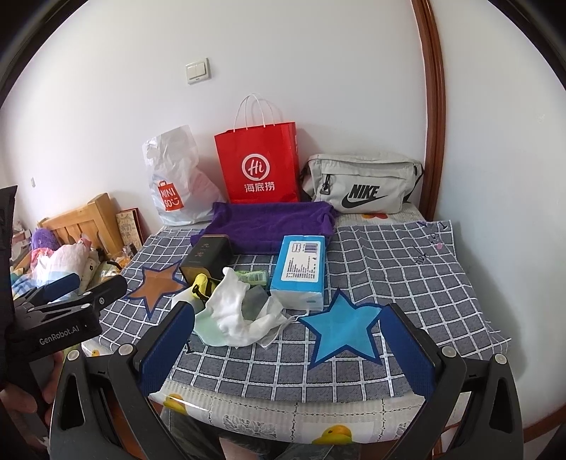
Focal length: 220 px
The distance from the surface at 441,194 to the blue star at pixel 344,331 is 25.5 inches.
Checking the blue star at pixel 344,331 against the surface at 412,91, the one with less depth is the blue star at pixel 344,331.
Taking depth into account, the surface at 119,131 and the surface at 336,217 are 39.3 inches apart.
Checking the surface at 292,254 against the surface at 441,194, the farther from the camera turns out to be the surface at 441,194.
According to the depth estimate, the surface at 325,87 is 22.7 inches from the camera.
